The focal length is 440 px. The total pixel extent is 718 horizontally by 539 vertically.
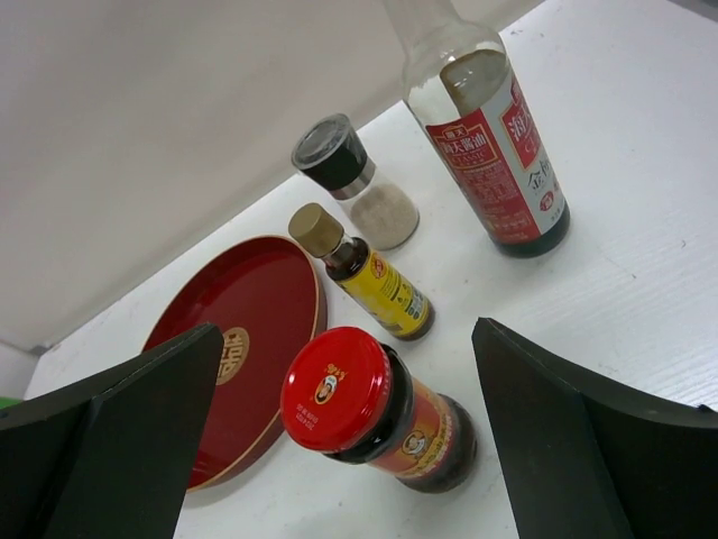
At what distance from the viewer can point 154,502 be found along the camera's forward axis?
100 millimetres

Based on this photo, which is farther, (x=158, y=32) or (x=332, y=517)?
(x=158, y=32)

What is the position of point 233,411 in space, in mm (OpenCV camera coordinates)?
(-130, 141, 450)

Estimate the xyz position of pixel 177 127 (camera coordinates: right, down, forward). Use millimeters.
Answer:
(-249, -198, 595)

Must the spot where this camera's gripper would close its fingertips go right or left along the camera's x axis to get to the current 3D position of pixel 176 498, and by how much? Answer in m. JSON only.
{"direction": "left", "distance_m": 0.043}

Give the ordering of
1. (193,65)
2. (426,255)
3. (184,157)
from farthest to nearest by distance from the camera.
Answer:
(184,157) → (193,65) → (426,255)

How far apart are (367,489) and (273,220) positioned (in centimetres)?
39.1

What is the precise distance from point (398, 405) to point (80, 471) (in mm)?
163

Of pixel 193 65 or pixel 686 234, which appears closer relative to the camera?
pixel 686 234

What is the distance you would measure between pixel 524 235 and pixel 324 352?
0.597ft

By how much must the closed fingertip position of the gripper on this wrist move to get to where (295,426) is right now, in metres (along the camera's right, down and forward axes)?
(-0.028, 0.058, 0.074)

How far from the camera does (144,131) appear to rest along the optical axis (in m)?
0.591

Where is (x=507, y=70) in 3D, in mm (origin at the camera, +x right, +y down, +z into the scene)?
(83, -115, 248)

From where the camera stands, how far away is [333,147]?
360 mm

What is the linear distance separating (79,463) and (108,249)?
755 mm

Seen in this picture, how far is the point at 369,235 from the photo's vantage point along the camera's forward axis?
0.439m

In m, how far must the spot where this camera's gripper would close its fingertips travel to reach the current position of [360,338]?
0.082

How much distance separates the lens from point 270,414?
0.418 metres

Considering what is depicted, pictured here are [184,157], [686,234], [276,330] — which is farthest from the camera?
[184,157]

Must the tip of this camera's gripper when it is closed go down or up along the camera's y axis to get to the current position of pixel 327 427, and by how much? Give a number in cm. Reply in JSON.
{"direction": "down", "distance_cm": 5.5}

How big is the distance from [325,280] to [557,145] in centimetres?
26.3

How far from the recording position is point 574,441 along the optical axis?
79 millimetres

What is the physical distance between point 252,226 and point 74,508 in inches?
23.08

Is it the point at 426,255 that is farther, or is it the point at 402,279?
the point at 426,255

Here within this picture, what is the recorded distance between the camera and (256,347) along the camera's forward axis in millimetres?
485

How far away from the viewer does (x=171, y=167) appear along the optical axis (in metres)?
0.638

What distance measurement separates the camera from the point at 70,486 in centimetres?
7.2
